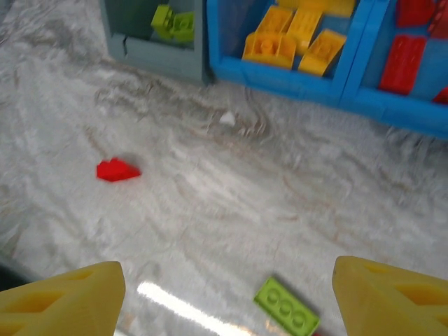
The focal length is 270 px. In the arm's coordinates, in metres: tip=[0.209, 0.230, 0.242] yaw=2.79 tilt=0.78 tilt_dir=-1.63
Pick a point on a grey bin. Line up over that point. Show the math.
Grey bin: at (150, 59)
Spot straight below the gripper: (283, 256)
Error right in the image ≈ -0.145 m
Error up in the image ≈ 0.246 m
Image right, in the arm's axes = (cos(yaw), sin(yaw)) = (cos(2.79), sin(2.79)) = (-0.939, 0.344)
Image up, in the arm's axes = (-sin(yaw), cos(yaw)) = (-0.344, -0.939)
Move = error right · image right + error up · image up = -0.145 · (-0.939, 0.344) + 0.246 · (-0.344, -0.939) = (0.052, -0.281) m
Goal = tip + move = (0.209, 0.230) + (0.052, -0.281) = (0.261, -0.051) m
Distance to move = √(0.052² + (-0.281)²) = 0.286 m
Lined up already (within 0.02 m)? 0.286 ≥ 0.02, so no
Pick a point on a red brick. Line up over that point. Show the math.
Red brick: at (115, 170)
Spot straight below the gripper: (283, 256)
Error right in the image ≈ -0.198 m
Error up in the image ≈ 0.108 m
Image right, in the arm's axes = (cos(yaw), sin(yaw)) = (cos(2.79), sin(2.79)) = (-0.939, 0.344)
Image up, in the arm's axes = (-sin(yaw), cos(yaw)) = (-0.344, -0.939)
Move = error right · image right + error up · image up = -0.198 · (-0.939, 0.344) + 0.108 · (-0.344, -0.939) = (0.149, -0.170) m
Goal = tip + move = (0.209, 0.230) + (0.149, -0.170) = (0.358, 0.060) m
Distance to move = √(0.149² + (-0.170)²) = 0.226 m
Lined up already (within 0.02 m)? 0.226 ≥ 0.02, so no
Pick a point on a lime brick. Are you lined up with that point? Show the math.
Lime brick: at (287, 306)
Spot straight below the gripper: (283, 256)
Error right in the image ≈ 0.001 m
Error up in the image ≈ -0.049 m
Image right, in the arm's axes = (cos(yaw), sin(yaw)) = (cos(2.79), sin(2.79)) = (-0.939, 0.344)
Image up, in the arm's axes = (-sin(yaw), cos(yaw)) = (-0.344, -0.939)
Move = error right · image right + error up · image up = 0.001 · (-0.939, 0.344) + (-0.049) · (-0.344, -0.939) = (0.016, 0.046) m
Goal = tip + move = (0.209, 0.230) + (0.016, 0.046) = (0.225, 0.276) m
Distance to move = √(0.016² + 0.046²) = 0.049 m
Lined up (within 0.02 m)? 0.049 ≥ 0.02, so no
